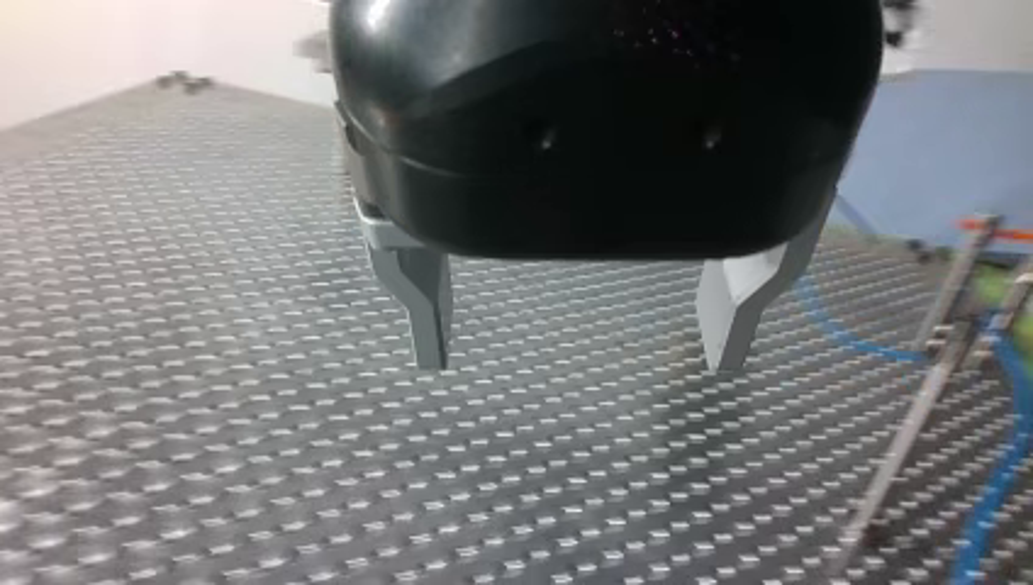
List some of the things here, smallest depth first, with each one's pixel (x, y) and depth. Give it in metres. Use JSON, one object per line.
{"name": "metal stand", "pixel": [946, 366], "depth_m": 0.306}
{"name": "blue hose", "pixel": [805, 291], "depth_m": 0.594}

